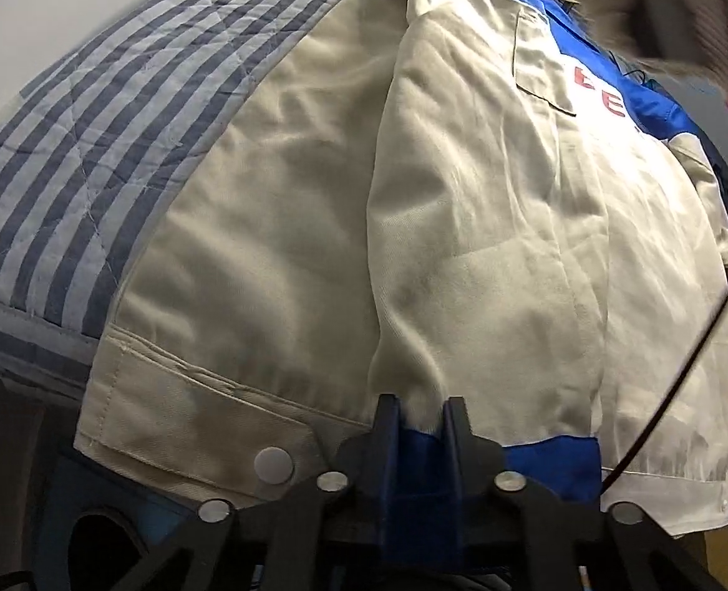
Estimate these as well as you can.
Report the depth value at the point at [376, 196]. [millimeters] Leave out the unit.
158
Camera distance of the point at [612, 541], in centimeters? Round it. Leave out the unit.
5
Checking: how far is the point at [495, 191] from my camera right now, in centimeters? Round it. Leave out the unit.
18
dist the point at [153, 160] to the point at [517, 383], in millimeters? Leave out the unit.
186
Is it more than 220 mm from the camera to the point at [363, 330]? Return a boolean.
false
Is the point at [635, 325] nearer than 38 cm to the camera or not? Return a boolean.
true
